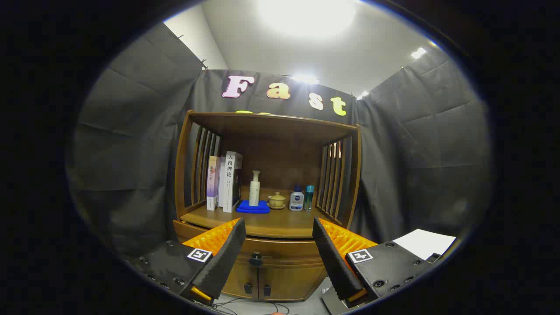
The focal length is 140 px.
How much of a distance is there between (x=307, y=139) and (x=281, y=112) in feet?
2.29

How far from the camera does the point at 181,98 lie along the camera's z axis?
855 millimetres

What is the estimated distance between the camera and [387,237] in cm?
69.3

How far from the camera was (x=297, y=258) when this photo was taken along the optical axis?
335 mm

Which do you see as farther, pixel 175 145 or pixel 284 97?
pixel 284 97

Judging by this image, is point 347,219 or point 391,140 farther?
point 391,140

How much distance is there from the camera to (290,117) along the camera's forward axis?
39.5cm

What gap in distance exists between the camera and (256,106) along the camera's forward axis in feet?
3.85

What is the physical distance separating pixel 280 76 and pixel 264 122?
122.5 cm

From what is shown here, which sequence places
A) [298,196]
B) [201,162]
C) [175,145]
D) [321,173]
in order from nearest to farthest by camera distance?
[201,162]
[298,196]
[321,173]
[175,145]

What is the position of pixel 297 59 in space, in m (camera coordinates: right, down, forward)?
(0.191, -1.670, 1.484)

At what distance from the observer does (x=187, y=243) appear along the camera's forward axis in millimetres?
73

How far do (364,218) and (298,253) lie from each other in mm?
928

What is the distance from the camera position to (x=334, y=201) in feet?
1.74

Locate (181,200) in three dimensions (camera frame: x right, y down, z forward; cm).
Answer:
(-32.4, 13.4, 35.5)

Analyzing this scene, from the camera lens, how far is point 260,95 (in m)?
1.19

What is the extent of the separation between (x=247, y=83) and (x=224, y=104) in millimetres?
356

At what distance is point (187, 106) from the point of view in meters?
0.92

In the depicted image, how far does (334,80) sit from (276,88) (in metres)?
0.93

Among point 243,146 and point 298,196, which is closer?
point 298,196

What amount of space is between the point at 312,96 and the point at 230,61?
1.51 meters

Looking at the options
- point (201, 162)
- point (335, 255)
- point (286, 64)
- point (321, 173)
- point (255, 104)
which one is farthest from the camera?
point (286, 64)

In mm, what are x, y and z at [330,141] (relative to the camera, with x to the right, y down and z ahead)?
(212, -113, 618)
